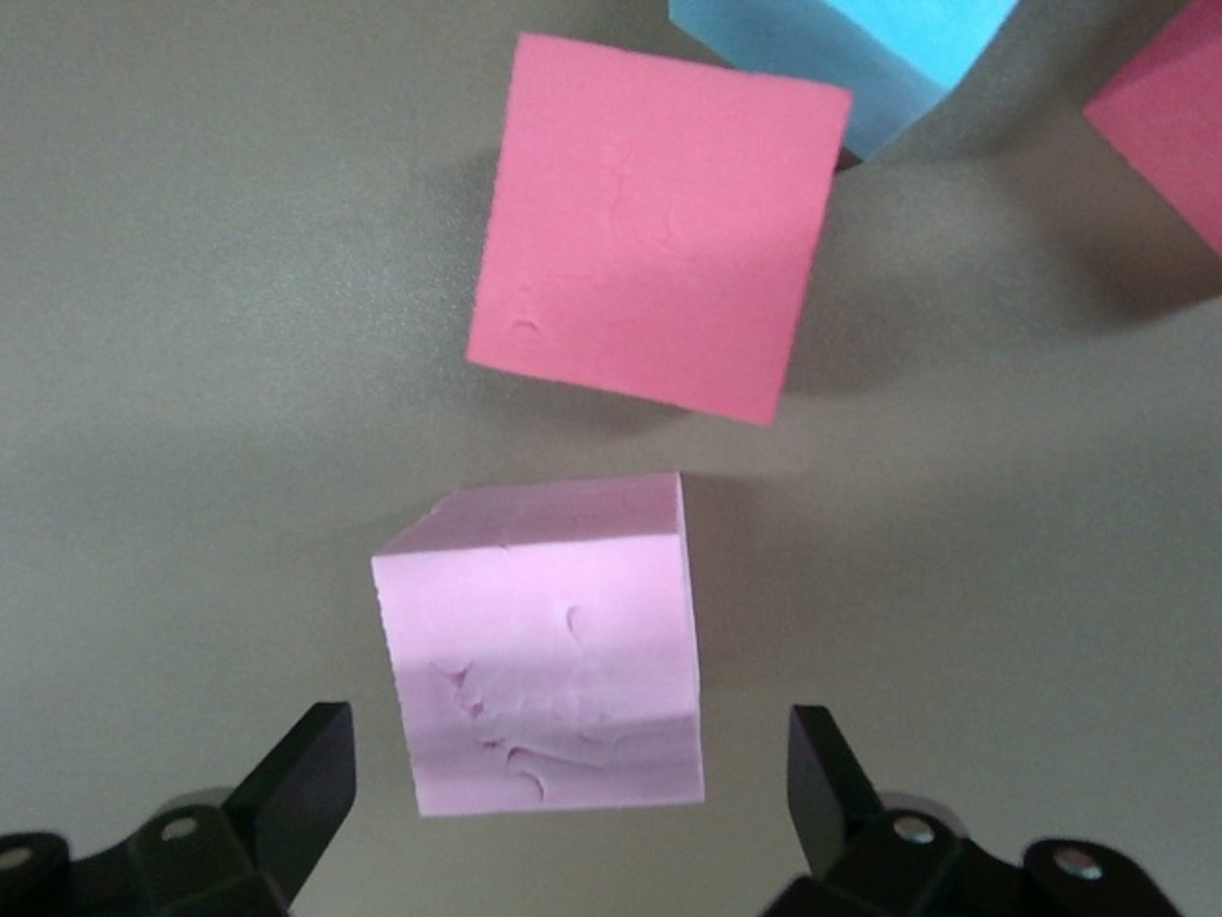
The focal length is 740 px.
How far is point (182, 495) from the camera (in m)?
0.216
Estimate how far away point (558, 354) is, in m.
0.139
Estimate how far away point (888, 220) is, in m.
0.185
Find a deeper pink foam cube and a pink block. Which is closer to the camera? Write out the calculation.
Deeper pink foam cube: at (1156, 113), depth ≈ 15.7 cm
Pink block: at (663, 186), depth ≈ 13.1 cm
Compare the depths: 13.1 < 15.7
Closer to the camera: pink block
